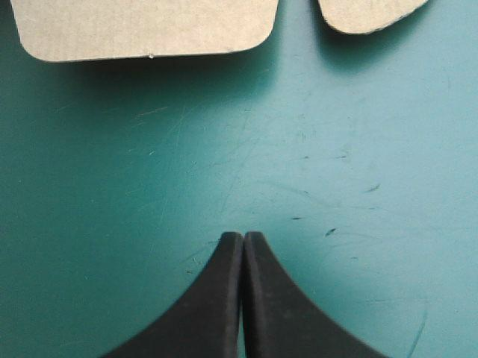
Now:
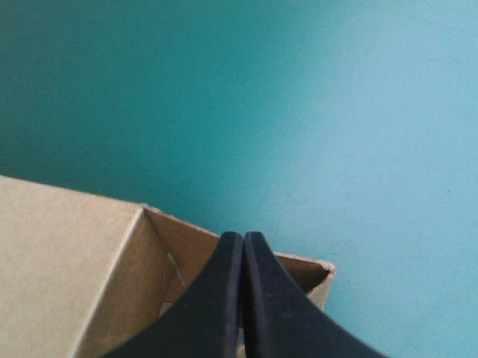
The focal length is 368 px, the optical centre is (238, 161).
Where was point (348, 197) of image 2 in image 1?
out of view
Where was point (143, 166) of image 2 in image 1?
out of view
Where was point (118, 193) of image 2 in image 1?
out of view
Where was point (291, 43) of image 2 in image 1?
out of view
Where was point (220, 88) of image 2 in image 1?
out of view
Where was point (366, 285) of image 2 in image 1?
out of view
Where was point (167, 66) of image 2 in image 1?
out of view
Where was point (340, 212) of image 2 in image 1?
out of view
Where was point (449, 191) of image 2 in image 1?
out of view
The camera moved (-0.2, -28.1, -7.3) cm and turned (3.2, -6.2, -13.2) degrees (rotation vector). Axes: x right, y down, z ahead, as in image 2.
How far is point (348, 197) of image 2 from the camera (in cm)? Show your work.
Same point in image 1: out of view, so can't triangulate
Depth ≈ 34.6 cm
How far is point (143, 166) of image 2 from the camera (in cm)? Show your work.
Same point in image 1: out of view, so can't triangulate
Depth ≈ 39.5 cm
